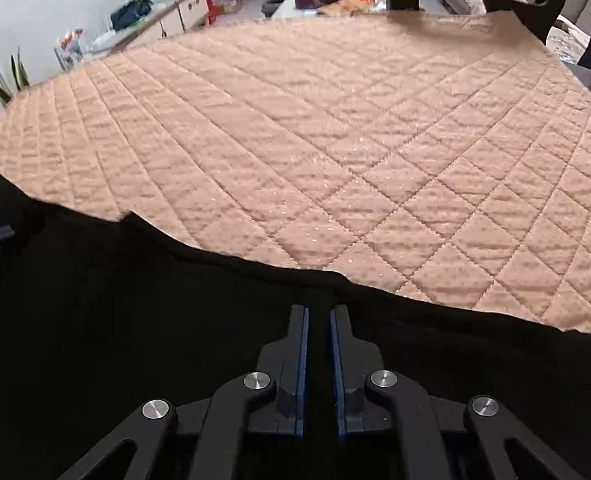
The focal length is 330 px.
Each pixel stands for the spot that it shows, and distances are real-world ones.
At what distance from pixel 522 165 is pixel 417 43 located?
17.7cm

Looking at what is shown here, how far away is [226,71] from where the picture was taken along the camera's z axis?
0.266m

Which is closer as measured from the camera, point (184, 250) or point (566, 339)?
point (566, 339)

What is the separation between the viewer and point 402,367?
114 millimetres

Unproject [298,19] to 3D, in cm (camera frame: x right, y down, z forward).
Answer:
(-0.1, -26.0, 32.5)

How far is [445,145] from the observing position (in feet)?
0.583

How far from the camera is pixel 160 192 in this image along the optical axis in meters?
0.188

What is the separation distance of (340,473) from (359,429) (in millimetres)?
49

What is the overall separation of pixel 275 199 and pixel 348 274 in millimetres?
57

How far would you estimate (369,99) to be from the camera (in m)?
0.212

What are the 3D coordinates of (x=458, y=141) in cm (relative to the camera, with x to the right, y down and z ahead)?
(10.0, -6.1, 17.7)

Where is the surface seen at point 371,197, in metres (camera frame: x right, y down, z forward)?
(0.038, -0.022, 0.163)

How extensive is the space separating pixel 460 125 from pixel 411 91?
0.050 metres

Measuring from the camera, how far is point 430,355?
11.3 cm

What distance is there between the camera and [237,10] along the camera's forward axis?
2556 mm

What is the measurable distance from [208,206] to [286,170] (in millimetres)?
48

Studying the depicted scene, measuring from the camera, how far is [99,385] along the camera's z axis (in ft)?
0.402

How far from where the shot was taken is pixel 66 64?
3.954 feet

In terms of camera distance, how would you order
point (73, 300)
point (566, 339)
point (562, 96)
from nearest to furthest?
1. point (566, 339)
2. point (73, 300)
3. point (562, 96)

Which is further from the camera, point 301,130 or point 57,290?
point 301,130

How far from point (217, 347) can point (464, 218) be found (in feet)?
0.426

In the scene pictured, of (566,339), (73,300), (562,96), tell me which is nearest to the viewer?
(566,339)

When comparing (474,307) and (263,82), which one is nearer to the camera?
(474,307)
